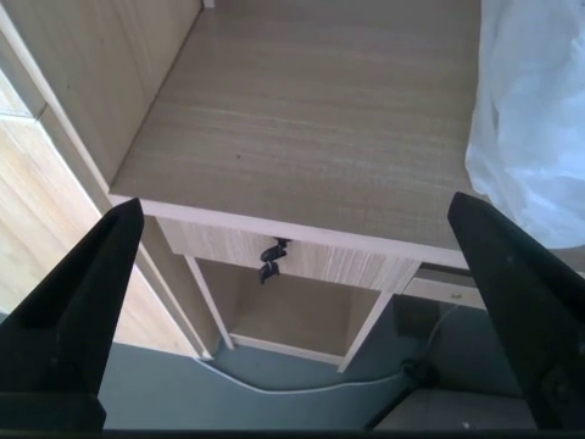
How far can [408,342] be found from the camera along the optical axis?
40.07 inches

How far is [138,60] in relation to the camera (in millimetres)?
400

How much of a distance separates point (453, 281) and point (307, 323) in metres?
0.514

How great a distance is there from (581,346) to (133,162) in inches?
15.68

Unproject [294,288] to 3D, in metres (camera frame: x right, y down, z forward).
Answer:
(0.001, 0.168, 0.959)

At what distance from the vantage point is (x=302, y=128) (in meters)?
0.433

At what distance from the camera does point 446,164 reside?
0.415m

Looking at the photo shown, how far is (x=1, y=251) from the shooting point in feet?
1.690

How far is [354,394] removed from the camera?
0.953 m

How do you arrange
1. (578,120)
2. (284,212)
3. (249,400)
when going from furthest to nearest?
(249,400) → (284,212) → (578,120)

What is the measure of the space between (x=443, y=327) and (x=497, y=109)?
815mm

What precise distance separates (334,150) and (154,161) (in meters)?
0.188

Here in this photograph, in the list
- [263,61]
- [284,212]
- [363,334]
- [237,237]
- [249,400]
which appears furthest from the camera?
[249,400]

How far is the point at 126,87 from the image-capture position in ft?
1.263

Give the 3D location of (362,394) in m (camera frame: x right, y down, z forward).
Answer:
(0.165, 0.420, 0.954)

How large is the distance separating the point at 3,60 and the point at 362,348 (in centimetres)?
94.9

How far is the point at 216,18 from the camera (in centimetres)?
53.8

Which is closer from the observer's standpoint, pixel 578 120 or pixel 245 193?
pixel 578 120

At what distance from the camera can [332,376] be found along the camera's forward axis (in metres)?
0.972

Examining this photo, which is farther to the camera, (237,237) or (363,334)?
(363,334)

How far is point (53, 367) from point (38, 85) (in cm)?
27.5

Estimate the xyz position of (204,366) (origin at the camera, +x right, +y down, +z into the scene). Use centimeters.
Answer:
(-22.4, 37.1, 97.0)

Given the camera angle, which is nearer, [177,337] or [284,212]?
[284,212]
